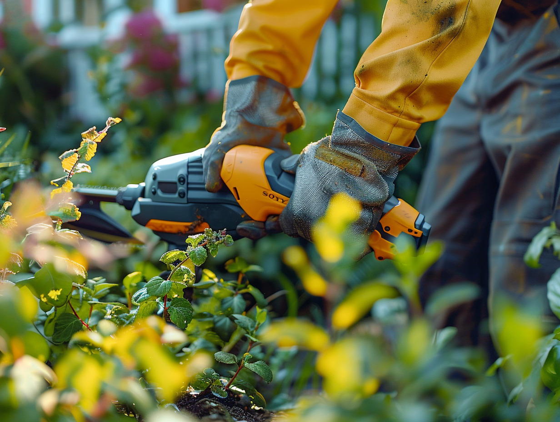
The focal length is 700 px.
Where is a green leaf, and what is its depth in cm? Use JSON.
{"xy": [451, 297], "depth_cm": 69.9}
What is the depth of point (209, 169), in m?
1.144
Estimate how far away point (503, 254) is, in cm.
139.3
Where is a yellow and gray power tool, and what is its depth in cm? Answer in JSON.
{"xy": [226, 207], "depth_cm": 116.6}
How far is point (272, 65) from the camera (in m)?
1.191
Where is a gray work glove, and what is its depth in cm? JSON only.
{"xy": [345, 175], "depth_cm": 104.4}
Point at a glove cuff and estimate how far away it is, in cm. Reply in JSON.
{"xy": [381, 147], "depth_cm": 102.3}
